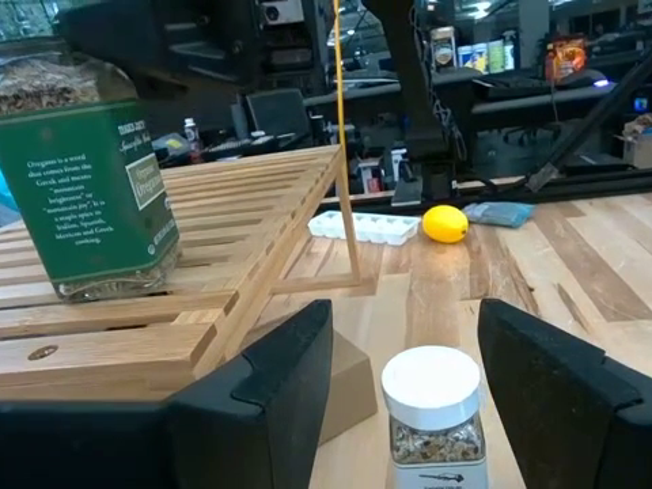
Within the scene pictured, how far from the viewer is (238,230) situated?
243 mm

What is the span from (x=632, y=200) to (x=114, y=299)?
732mm

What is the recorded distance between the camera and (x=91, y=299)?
7.12 inches

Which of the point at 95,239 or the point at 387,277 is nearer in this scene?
the point at 95,239

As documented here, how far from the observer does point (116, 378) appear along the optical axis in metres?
0.13

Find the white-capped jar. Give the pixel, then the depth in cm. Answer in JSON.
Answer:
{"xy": [435, 406], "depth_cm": 18.2}

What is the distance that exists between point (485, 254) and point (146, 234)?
47.2 cm

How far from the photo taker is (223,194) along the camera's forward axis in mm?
346

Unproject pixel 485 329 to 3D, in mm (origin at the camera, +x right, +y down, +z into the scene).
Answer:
(36, 19, 97)

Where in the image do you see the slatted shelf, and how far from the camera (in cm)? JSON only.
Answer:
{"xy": [80, 319], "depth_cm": 16.6}

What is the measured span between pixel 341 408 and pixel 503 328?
0.26 metres

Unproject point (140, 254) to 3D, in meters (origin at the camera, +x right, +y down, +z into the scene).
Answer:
(-0.070, 0.004, 0.172)

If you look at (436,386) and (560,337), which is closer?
(560,337)

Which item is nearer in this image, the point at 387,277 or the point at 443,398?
the point at 443,398

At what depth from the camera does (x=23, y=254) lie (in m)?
0.28

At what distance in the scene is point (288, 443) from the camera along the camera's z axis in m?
0.07

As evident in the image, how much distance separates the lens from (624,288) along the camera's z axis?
424mm

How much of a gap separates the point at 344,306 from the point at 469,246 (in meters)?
0.21

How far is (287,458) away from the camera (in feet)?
0.23
